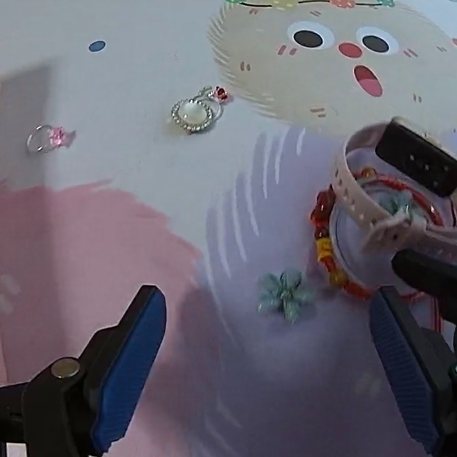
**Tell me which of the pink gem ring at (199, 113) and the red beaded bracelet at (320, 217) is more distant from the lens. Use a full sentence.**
When the pink gem ring at (199, 113) and the red beaded bracelet at (320, 217) are compared by camera distance, the farther is the pink gem ring.

